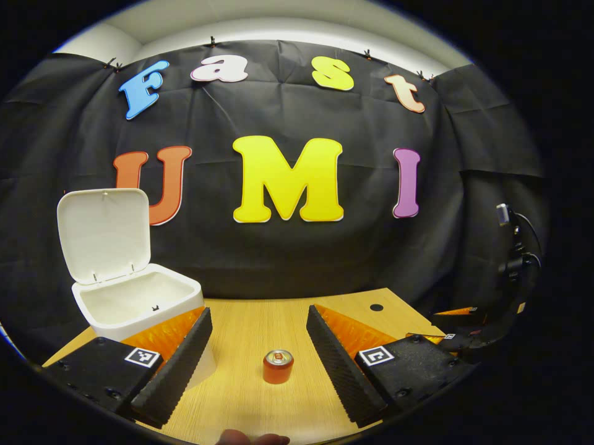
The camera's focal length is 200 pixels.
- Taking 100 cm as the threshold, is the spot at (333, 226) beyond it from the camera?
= No
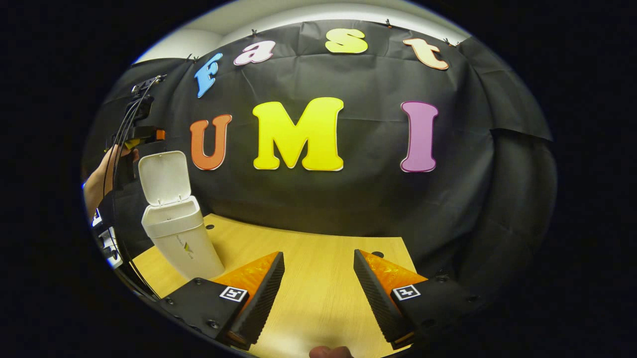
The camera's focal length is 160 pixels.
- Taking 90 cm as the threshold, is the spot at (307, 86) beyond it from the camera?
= No
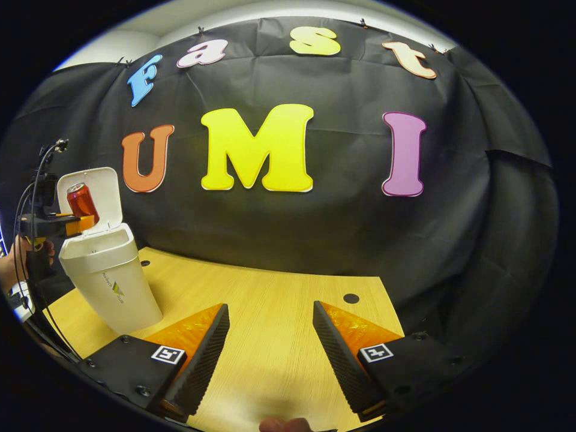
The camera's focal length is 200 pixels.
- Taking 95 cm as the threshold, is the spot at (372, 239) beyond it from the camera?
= No
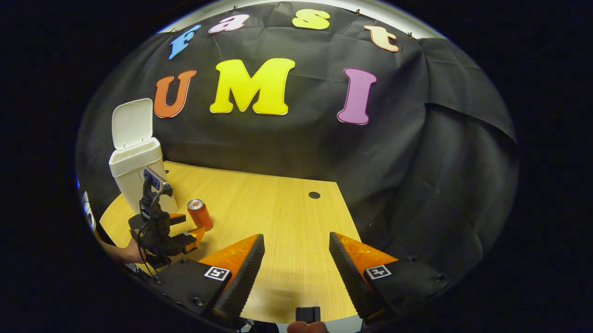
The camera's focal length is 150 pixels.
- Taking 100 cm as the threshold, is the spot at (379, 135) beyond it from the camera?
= No
